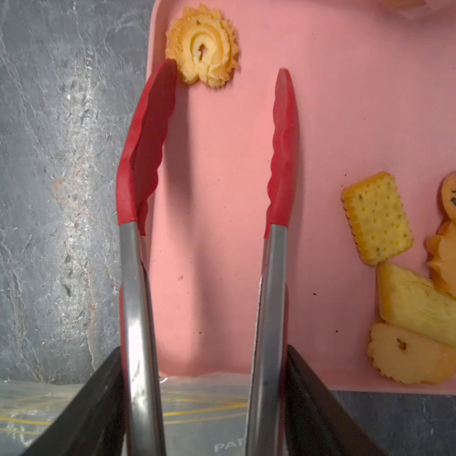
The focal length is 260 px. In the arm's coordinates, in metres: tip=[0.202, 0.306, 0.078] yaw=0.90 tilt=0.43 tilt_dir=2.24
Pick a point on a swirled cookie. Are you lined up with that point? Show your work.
Swirled cookie: pixel (201, 45)
Spot straight below the gripper: (195, 302)
Gap right in the picture ≈ 0.002 m
Gap up in the picture ≈ 0.142 m
Picture right, in the arm's axes = (cos(yaw), sin(yaw)) = (cos(0.90), sin(0.90)) = (0.622, 0.783)
Picture up, in the arm's axes = (-sin(yaw), cos(yaw)) = (-0.783, 0.622)
Move = gap right × picture right + gap up × picture up = 0.002 × (0.622, 0.783) + 0.142 × (-0.783, 0.622) = (-0.110, 0.090) m
Target = tip + move = (0.202, 0.306) + (-0.110, 0.090) = (0.092, 0.396) m
Length of the move = √((-0.110)² + 0.090²) = 0.142 m
Lined up (within 0.02 m)? 0.142 ≥ 0.02, so no
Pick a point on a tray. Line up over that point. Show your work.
Tray: pixel (359, 98)
Spot straight below the gripper: (195, 302)
Gap right in the picture ≈ 0.099 m
Gap up in the picture ≈ 0.120 m
Picture right, in the arm's axes = (cos(yaw), sin(yaw)) = (cos(0.90), sin(0.90)) = (0.622, 0.783)
Picture up, in the arm's axes = (-sin(yaw), cos(yaw)) = (-0.783, 0.622)
Move = gap right × picture right + gap up × picture up = 0.099 × (0.622, 0.783) + 0.120 × (-0.783, 0.622) = (-0.032, 0.152) m
Target = tip + move = (0.202, 0.306) + (-0.032, 0.152) = (0.170, 0.458) m
Length of the move = √((-0.032)² + 0.152²) = 0.155 m
Lined up before the move (within 0.02 m)? 0.155 ≥ 0.02, so no
